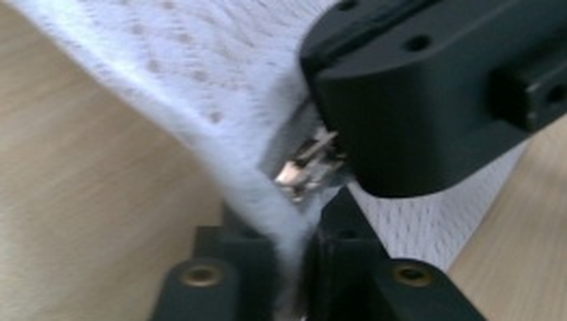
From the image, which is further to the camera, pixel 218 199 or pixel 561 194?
pixel 561 194

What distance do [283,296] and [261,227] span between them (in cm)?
1.4

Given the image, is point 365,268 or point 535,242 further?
point 535,242

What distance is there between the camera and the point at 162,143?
0.415ft

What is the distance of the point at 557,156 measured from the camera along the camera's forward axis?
30.6cm

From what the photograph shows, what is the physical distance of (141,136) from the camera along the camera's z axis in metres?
0.123

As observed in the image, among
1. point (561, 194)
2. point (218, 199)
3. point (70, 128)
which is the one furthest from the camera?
point (561, 194)

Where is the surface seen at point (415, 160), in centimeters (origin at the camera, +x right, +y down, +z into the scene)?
(2.3, 0.0, 8.5)

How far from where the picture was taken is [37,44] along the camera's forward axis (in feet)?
0.362

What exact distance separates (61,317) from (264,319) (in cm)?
4.8

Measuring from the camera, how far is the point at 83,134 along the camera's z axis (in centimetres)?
11.3

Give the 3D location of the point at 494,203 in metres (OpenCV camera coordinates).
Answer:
(0.099, 0.021, 0.233)

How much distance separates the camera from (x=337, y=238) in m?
0.077

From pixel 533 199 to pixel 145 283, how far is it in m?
0.224

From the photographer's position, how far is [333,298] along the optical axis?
0.077 meters

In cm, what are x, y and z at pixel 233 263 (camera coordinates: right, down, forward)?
(-0.8, 1.7, 7.6)

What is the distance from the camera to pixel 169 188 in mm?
123

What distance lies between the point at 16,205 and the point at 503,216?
0.213 metres

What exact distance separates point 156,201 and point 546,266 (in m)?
0.206

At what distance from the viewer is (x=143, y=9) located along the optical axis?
12.0 centimetres

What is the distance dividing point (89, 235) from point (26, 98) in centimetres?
3.7

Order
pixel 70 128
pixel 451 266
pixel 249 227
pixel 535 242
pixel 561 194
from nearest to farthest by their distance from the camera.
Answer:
pixel 249 227
pixel 70 128
pixel 451 266
pixel 535 242
pixel 561 194

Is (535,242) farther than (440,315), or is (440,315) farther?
(535,242)
